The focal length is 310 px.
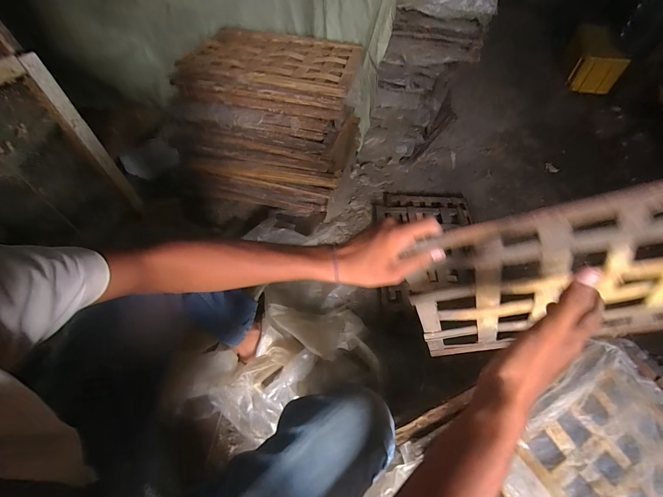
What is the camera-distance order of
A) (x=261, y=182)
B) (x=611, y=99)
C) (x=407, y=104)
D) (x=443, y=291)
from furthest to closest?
(x=611, y=99)
(x=407, y=104)
(x=261, y=182)
(x=443, y=291)

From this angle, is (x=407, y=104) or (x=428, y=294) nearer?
(x=428, y=294)

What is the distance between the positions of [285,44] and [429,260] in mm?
1019

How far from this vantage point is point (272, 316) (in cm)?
87.0

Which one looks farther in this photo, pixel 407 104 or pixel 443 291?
pixel 407 104

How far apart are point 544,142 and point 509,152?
22.8cm

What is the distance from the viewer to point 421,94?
3.935 feet

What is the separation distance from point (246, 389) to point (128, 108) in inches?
59.48

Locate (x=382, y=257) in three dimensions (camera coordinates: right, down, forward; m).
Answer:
(0.061, 0.011, 0.379)

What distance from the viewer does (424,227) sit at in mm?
372

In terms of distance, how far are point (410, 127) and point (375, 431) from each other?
1.20 metres

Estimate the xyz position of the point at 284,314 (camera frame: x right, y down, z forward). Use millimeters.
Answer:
(-133, 186, 886)

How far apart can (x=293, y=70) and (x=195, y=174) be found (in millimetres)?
528

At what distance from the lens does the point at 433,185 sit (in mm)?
1340

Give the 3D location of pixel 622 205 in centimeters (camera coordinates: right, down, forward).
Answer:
(30.6, -4.5, 33.1)

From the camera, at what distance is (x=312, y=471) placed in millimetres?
333

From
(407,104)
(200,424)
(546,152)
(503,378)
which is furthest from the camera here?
(546,152)

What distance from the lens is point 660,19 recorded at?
148.0 centimetres

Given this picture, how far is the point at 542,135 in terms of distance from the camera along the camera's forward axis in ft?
5.27

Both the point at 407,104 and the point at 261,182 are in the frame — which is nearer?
the point at 261,182

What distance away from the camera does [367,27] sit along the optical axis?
104.3cm

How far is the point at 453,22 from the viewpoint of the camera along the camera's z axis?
3.250 feet

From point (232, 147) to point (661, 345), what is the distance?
4.780ft
